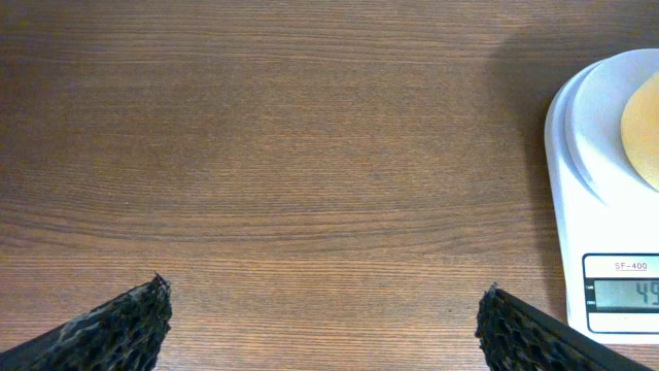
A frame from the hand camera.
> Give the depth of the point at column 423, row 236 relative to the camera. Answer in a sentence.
It's 0.266 meters away.
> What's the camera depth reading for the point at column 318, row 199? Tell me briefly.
Around 0.275 meters.
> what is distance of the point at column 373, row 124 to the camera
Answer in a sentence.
It's 0.290 meters away.
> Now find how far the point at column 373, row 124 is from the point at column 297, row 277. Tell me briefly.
Roughly 0.143 meters in a straight line.
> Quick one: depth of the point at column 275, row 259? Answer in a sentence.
That's 0.263 meters.
